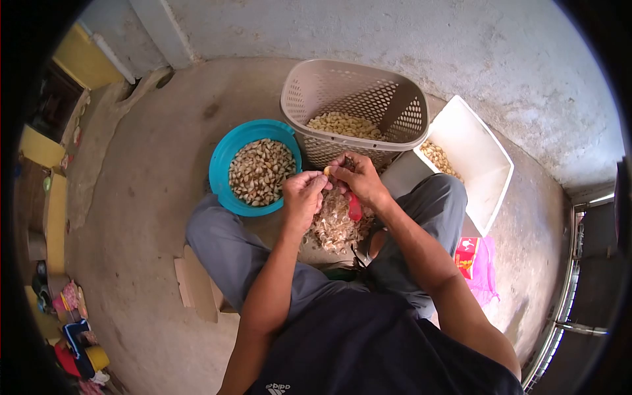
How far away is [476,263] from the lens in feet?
2.180

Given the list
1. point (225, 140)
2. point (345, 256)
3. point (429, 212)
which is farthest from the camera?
point (345, 256)

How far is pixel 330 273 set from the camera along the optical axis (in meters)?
0.567

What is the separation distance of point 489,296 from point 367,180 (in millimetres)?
849

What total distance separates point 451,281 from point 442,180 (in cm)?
24.0

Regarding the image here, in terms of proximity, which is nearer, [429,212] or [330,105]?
[429,212]

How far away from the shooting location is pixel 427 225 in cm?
41.8

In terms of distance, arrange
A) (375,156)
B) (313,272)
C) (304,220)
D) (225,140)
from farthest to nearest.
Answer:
(225,140)
(375,156)
(313,272)
(304,220)

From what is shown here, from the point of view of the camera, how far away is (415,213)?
1.504 feet

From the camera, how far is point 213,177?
0.730m

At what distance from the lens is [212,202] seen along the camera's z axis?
65.7 centimetres

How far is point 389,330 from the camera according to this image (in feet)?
0.869

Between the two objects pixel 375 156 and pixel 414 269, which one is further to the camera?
pixel 375 156

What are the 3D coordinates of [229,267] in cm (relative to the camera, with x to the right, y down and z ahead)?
(-19.8, 12.7, 38.0)

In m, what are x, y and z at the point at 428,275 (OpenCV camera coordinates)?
(0.209, 0.136, 0.348)

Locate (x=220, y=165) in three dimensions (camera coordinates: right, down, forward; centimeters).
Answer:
(-44.0, -17.6, 76.5)

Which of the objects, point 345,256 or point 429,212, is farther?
point 345,256

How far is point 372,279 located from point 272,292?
0.235 m

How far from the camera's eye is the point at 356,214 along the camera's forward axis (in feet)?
1.484

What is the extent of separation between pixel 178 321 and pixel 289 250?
1.108 metres

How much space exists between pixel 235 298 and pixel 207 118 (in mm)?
1034

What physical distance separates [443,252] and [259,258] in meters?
0.381

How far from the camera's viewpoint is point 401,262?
1.406 ft
